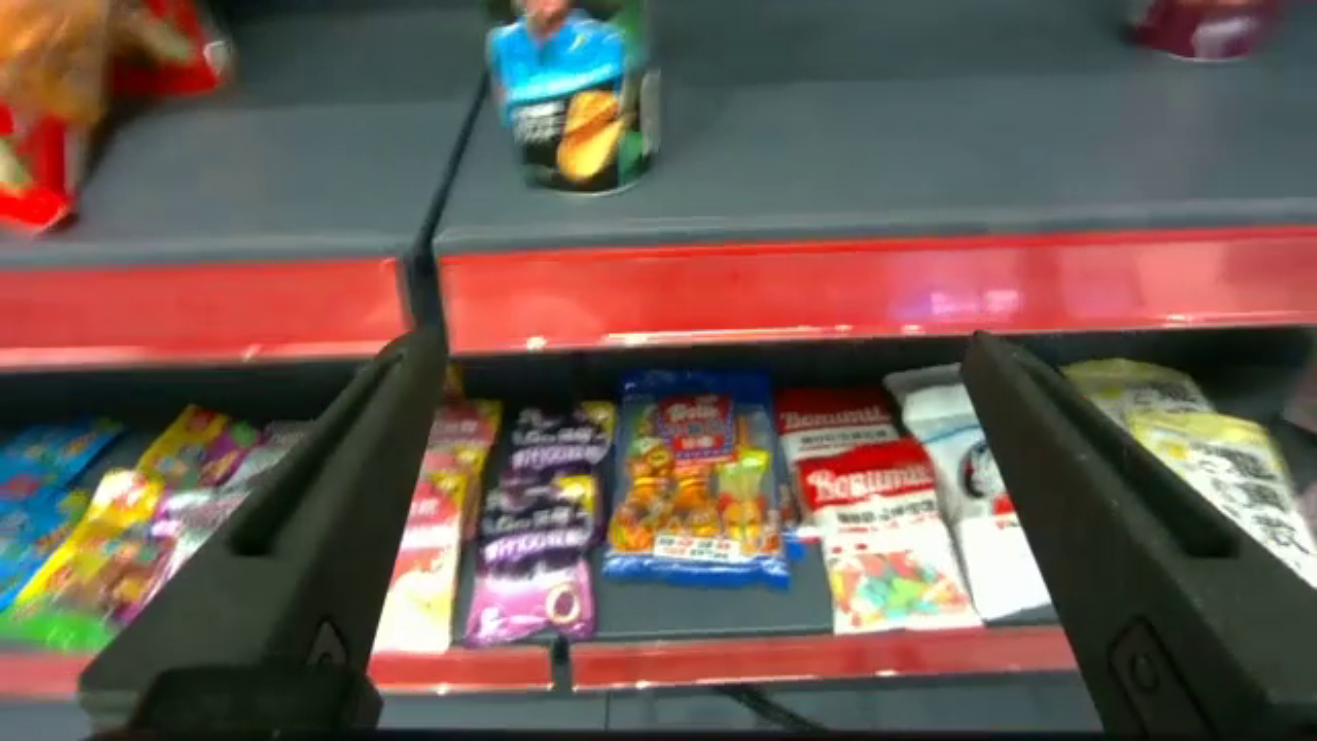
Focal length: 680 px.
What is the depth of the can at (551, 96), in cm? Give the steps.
True span ≈ 6.6 cm
Endpoints: (492, 96), (657, 96)
Span in pixels = 657 − 492 = 165 px
Distance from the camera = focal length × true span ÷ span in pixels = 680 × 6.6 ÷ 165 = 27.2 cm
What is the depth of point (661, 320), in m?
0.273
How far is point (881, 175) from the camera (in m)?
0.292
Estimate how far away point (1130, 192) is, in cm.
27.6
